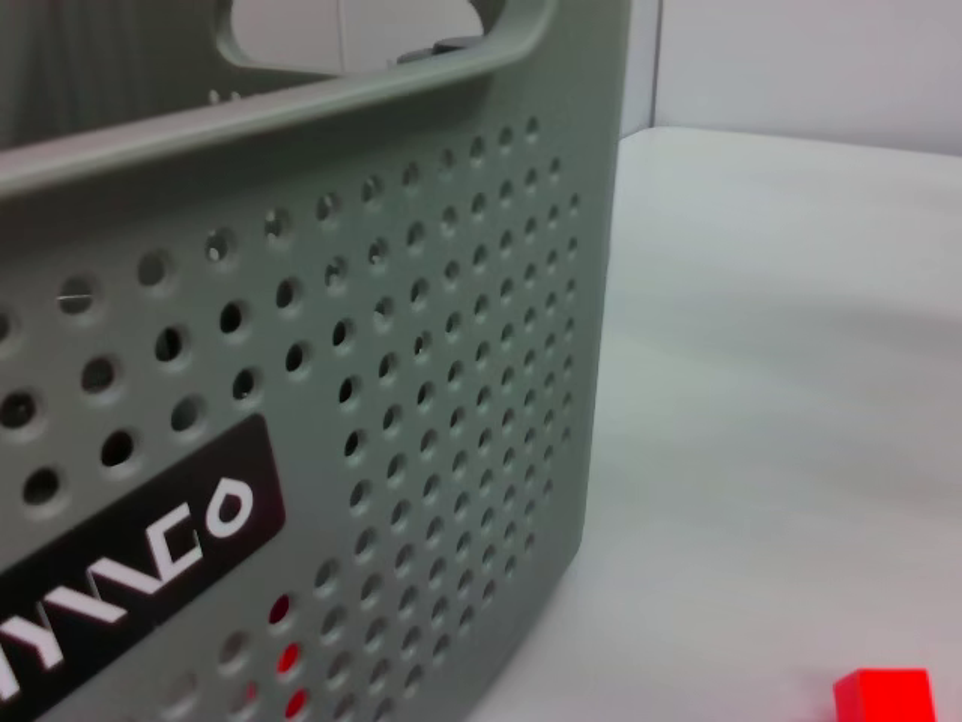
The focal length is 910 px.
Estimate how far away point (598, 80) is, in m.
0.200
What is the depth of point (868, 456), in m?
0.334
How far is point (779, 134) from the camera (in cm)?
76.6
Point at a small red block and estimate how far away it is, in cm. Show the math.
Position in the image: (869, 695)
Edge pixels: (834, 695), (931, 695)
Size in pixels = 931 − 834 = 97 px
True size ≈ 2.2 cm
Depth = focal length × true size / size in pixels = 910 × 2.2 / 97 = 20.6 cm
